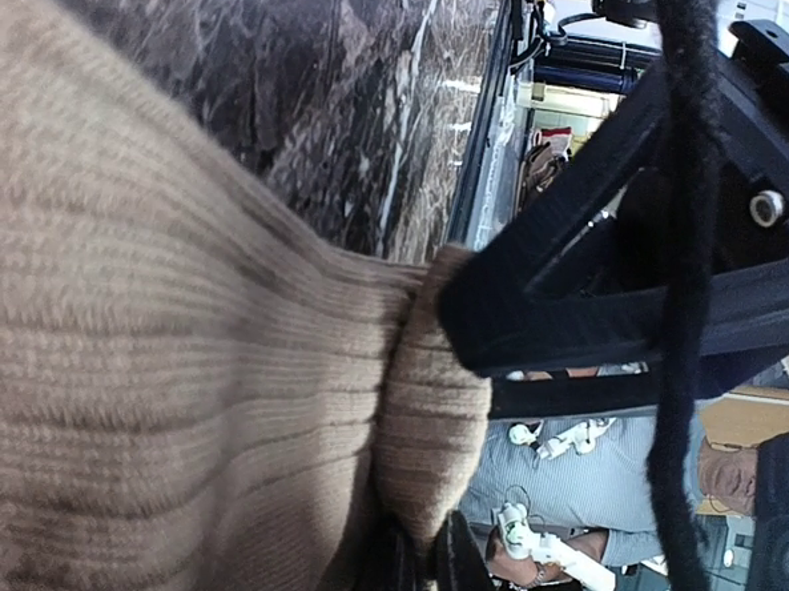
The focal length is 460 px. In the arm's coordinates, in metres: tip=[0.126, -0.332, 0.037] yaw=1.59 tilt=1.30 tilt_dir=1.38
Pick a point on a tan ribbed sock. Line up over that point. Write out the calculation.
Tan ribbed sock: pixel (196, 352)
Going straight down, the gripper lands at: (424, 526)
Gap right in the image ≈ -0.014 m
Gap up in the image ≈ 0.059 m
Image right, in the arm's axes = (cos(yaw), sin(yaw)) = (cos(1.59), sin(1.59)) = (-0.019, 1.000)
Image up, in the arm's axes = (-sin(yaw), cos(yaw)) = (-1.000, -0.019)
Move = gap right × image right + gap up × image up = -0.014 × (-0.019, 1.000) + 0.059 × (-1.000, -0.019) = (-0.059, -0.015) m
New position = tip + move = (0.126, -0.332) + (-0.059, -0.015) = (0.067, -0.347) m
Distance to move = √((-0.059)² + (-0.015)²) = 0.061 m
Lined up already (within 0.02 m)? 0.061 ≥ 0.02, so no
